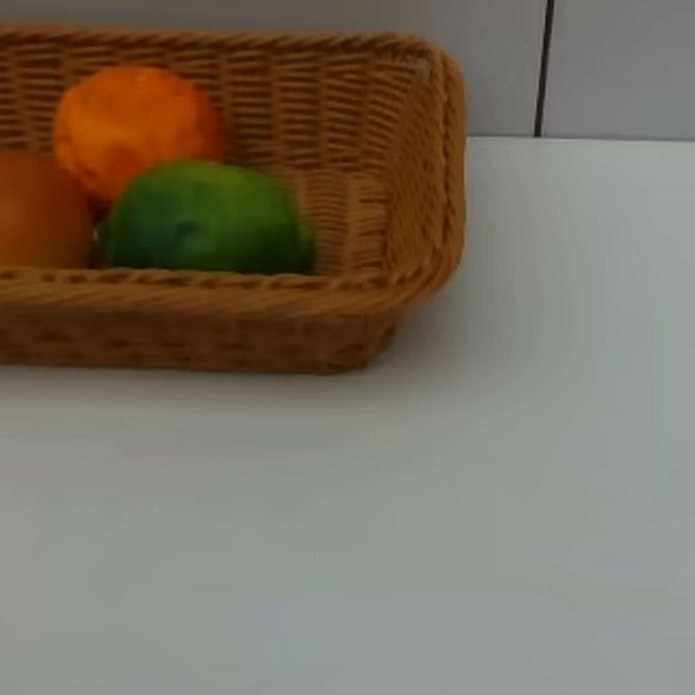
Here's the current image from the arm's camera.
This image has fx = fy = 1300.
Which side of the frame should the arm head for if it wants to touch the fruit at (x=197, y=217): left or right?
left
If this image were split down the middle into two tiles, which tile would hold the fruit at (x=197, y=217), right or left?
left
